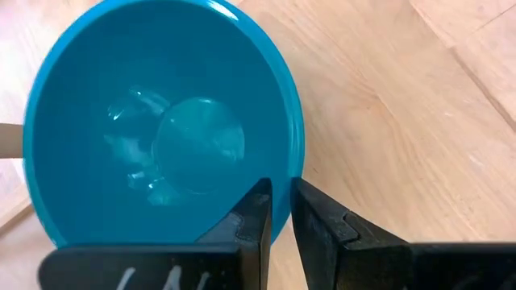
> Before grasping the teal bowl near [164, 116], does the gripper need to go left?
yep
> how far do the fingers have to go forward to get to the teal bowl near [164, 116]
approx. 2.9 in
